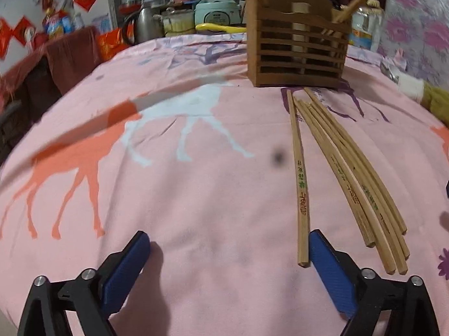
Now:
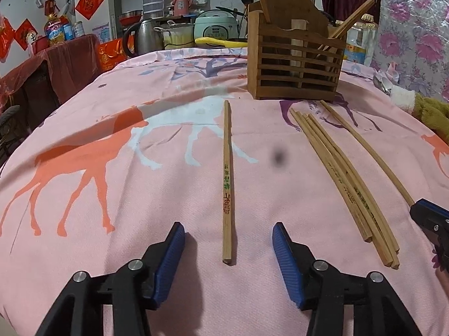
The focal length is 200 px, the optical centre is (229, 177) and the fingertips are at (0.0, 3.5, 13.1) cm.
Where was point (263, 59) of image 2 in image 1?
[262, 45]
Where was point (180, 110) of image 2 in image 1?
[175, 100]
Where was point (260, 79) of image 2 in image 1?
[260, 65]
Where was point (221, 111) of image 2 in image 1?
[218, 100]
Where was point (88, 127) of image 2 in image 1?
[83, 123]
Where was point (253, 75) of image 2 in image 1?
[253, 61]
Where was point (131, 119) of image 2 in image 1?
[124, 113]
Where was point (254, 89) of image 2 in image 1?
[254, 76]
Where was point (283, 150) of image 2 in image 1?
[282, 142]
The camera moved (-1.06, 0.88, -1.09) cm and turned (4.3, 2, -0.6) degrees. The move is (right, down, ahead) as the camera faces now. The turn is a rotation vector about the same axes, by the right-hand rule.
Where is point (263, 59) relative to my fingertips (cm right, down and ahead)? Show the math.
In image 1: (262, 45)
Lens distortion: too large to triangulate
Depth by eye ≈ 23.9 cm
Right of the camera ≈ 4.7 cm
Down from the camera ≈ -16.2 cm
From the fingertips = (right, down, depth) - fingertips = (4.7, -16.2, 23.9) - (0.0, 3.5, 13.1) = (4.7, -19.7, 10.8) cm
Between the fingers? no
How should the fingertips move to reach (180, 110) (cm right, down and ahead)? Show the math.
In image 1: (175, 100)
Lens distortion: too large to triangulate
Depth by eye ≈ 24.7 cm
Right of the camera ≈ -6.4 cm
Down from the camera ≈ -8.9 cm
From the fingertips = (right, down, depth) - fingertips = (-6.4, -8.9, 24.7) - (0.0, 3.5, 13.1) = (-6.4, -12.4, 11.6) cm
Between the fingers? no
